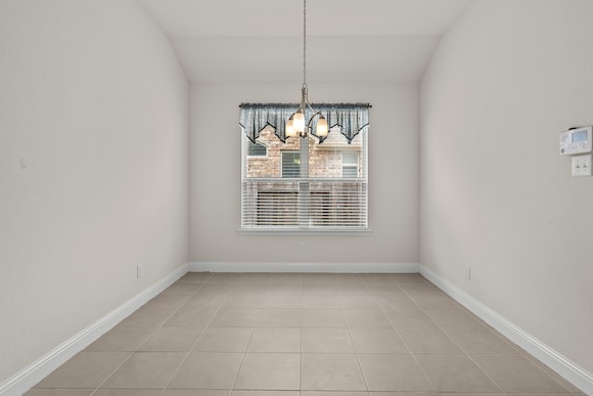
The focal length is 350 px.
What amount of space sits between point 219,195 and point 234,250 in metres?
0.82

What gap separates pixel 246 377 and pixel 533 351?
6.63 feet

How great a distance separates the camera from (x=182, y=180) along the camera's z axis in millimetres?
4806

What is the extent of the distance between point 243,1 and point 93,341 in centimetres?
341

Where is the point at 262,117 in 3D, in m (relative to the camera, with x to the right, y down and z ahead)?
(-0.50, -1.17, 5.05)

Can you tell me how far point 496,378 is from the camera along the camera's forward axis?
85.5 inches

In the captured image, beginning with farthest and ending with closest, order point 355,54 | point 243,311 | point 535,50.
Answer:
point 355,54 > point 243,311 > point 535,50

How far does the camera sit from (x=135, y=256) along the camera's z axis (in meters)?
3.45

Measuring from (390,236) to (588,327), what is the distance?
310 centimetres

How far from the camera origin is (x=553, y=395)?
199cm

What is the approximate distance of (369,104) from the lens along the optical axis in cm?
502

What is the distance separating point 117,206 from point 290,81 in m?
3.01

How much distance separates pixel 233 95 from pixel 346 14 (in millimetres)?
1994

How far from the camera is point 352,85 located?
16.6 ft

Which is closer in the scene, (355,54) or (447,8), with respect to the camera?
(447,8)

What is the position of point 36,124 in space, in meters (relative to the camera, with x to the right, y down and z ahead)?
(-1.58, -0.45, 2.13)

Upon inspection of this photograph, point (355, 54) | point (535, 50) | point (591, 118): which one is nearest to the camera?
point (591, 118)

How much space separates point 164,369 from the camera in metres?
2.28

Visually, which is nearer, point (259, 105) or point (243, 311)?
point (243, 311)

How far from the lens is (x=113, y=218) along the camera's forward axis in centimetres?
302

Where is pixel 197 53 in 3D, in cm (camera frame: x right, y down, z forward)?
(-128, -187, 456)

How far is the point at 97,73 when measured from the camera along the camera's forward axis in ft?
9.14

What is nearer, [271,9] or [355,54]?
[271,9]
